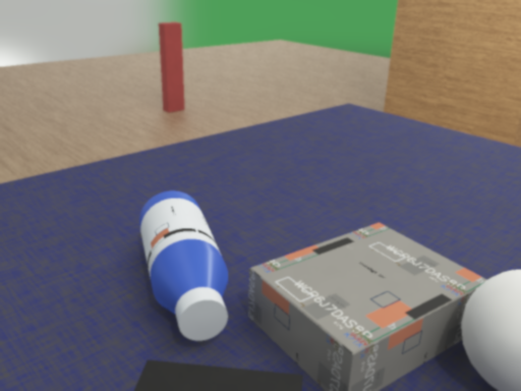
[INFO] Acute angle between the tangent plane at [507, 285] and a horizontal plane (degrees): 35
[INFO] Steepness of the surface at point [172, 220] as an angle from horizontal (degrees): 11
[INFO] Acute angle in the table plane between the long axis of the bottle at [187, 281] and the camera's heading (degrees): 18
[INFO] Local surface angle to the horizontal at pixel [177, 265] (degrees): 35
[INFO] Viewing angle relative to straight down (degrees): 66
